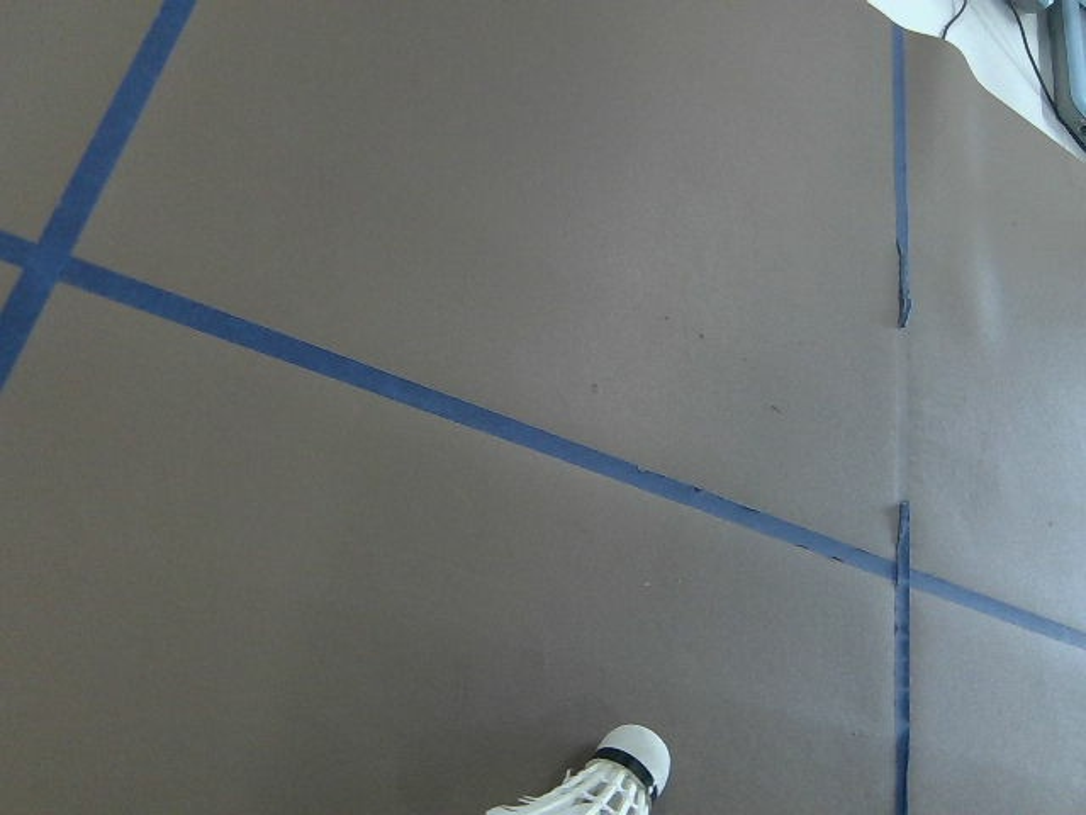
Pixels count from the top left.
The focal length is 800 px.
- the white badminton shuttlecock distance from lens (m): 0.294
